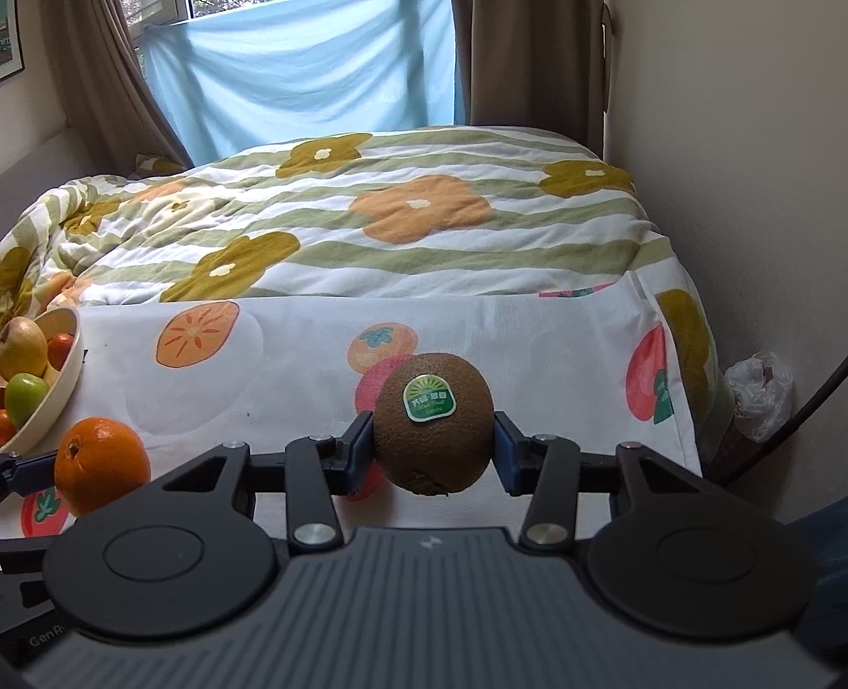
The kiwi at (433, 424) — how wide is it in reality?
3.9cm.
